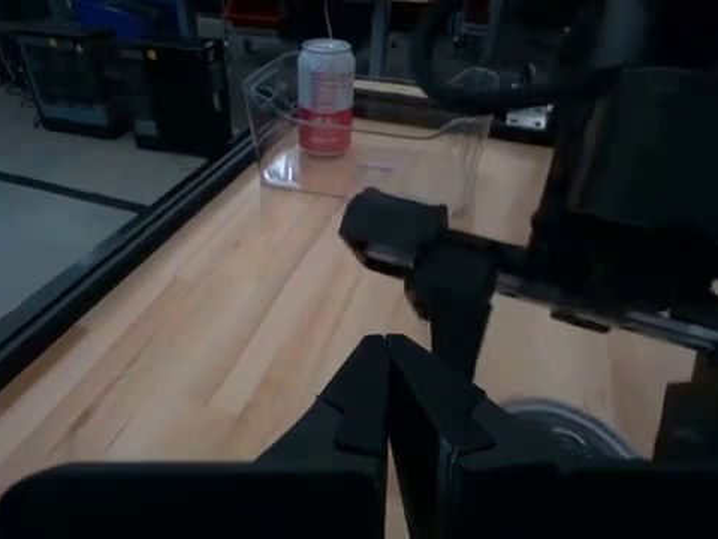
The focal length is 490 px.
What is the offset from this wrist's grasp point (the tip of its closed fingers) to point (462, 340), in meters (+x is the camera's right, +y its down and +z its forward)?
(0.029, 0.003, 0.050)

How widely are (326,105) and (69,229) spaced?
1.81 m

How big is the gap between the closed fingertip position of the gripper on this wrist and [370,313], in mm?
275

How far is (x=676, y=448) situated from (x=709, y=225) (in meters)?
0.09

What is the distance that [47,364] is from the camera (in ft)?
1.06

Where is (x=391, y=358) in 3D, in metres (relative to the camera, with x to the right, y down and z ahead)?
(0.006, 0.017, 0.090)

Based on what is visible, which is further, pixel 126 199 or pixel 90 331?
pixel 126 199

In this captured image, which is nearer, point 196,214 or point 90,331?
point 90,331

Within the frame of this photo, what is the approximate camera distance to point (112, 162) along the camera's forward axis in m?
2.43

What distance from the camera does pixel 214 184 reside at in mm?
519

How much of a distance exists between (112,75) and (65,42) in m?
0.26

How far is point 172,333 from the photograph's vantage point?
0.35 m

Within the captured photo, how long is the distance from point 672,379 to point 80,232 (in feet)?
6.90

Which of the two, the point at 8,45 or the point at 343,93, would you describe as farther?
the point at 8,45

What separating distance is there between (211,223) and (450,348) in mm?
367

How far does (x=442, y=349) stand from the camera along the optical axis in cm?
16.4

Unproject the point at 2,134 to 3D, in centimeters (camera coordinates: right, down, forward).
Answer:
(-203.7, -77.4, 265.2)

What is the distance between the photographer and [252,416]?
303 mm

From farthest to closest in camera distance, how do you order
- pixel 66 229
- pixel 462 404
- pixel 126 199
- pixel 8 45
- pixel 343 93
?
pixel 8 45 → pixel 126 199 → pixel 66 229 → pixel 343 93 → pixel 462 404

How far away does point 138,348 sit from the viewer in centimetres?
34.1

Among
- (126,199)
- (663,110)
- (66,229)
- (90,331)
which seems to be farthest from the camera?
(126,199)

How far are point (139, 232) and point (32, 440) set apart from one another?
205mm

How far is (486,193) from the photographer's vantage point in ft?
1.81

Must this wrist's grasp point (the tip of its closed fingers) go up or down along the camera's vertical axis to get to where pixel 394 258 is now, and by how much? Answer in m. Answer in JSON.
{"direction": "up", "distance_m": 0.024}

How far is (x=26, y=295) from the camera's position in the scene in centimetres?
160.8

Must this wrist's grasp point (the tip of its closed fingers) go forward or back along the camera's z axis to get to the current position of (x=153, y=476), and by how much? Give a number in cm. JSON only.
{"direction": "back", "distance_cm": 7.6}

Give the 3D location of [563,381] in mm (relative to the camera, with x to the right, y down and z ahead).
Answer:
(141, 77, 341)
